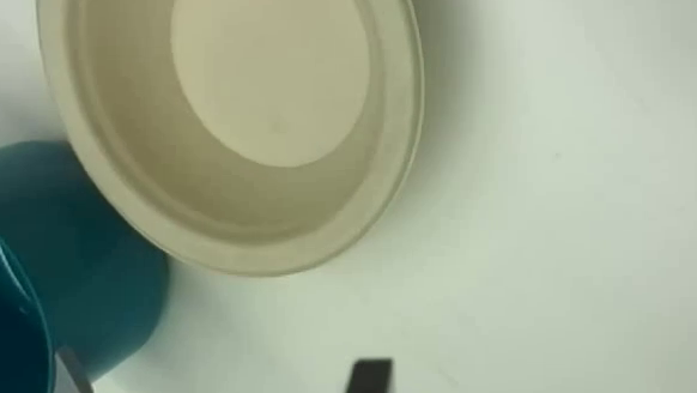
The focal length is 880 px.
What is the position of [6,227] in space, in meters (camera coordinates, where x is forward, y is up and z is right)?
(0.342, -0.012, -0.125)

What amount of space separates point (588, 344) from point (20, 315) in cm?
27.8

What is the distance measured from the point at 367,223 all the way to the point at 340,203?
0.015 meters

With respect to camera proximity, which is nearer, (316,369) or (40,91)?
(316,369)

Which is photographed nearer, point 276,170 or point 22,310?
point 276,170

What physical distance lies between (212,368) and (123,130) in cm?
12.2

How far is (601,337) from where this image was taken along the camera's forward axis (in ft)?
1.059

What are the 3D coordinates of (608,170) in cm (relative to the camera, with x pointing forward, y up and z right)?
(30.5, 0.9, 9.2)

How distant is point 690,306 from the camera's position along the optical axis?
304 mm

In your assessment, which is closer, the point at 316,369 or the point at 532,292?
the point at 532,292

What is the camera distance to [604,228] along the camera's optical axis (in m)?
0.311

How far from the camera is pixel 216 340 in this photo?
1.343 ft

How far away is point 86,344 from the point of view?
0.357 meters

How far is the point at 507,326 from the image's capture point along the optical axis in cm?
34.0

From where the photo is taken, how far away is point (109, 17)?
352mm

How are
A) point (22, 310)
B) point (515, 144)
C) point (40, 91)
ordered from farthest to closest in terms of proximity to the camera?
point (22, 310) > point (40, 91) > point (515, 144)

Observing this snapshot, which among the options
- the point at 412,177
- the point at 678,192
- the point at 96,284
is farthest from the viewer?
the point at 96,284

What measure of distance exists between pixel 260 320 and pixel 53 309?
0.294 feet

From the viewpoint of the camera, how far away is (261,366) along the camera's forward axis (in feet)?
1.316

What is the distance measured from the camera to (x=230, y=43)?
0.358 metres

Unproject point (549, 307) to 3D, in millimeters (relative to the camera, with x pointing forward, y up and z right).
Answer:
(329, -43, 77)

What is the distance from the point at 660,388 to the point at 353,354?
13.0cm

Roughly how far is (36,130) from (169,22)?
0.100 metres
